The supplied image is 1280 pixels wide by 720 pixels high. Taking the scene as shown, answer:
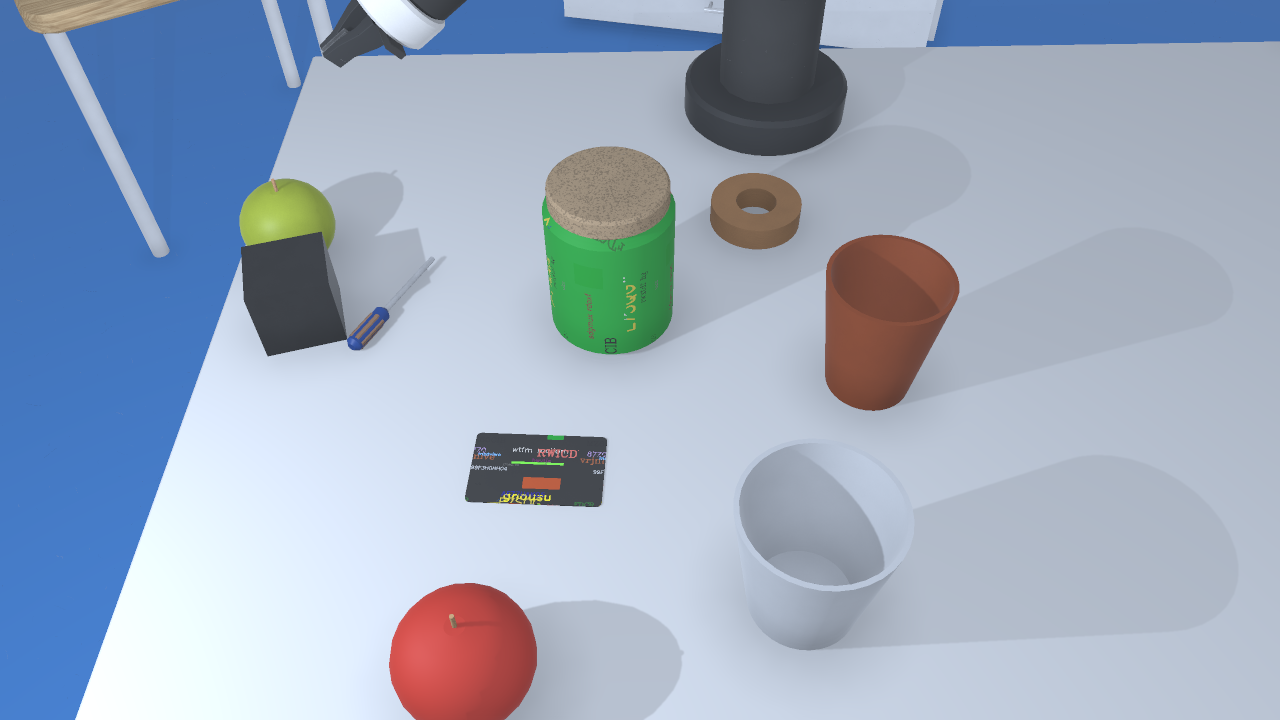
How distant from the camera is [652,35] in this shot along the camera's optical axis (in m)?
2.228

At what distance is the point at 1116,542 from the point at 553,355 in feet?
1.250

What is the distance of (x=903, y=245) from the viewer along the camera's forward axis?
25.23 inches

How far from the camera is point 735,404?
0.672 m

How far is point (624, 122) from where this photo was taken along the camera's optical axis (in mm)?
887

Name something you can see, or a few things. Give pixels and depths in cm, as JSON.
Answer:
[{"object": "card", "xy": [537, 470], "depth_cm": 63.5}, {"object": "cup", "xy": [886, 292], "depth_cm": 66.7}]

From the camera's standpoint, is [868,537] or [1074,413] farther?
[1074,413]

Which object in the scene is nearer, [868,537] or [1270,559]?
[868,537]

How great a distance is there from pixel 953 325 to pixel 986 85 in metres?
0.322

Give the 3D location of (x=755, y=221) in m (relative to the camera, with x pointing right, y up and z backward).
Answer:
(0.089, 0.107, -0.768)

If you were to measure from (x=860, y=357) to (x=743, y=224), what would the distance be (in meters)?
0.185

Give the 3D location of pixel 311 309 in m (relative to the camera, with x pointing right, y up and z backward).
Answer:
(-0.226, 0.035, -0.683)

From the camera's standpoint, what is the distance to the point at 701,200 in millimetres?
815

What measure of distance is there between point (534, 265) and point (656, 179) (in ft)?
0.530

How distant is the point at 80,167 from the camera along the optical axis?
6.293 feet

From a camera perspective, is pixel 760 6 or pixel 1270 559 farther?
pixel 760 6

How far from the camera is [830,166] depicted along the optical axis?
0.844 metres

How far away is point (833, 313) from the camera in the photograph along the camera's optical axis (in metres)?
0.618
